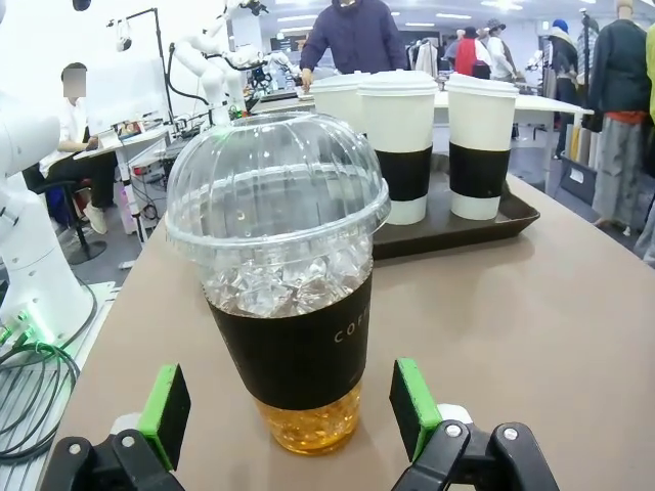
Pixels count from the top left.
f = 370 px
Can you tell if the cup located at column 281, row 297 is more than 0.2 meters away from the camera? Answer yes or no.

No.

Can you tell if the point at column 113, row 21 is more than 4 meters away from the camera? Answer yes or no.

No.

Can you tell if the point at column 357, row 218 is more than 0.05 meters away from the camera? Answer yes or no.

Yes.

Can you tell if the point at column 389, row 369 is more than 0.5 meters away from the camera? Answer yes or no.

No.

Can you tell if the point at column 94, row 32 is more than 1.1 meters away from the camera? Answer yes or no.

Yes.

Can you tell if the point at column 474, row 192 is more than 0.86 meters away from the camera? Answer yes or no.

No.

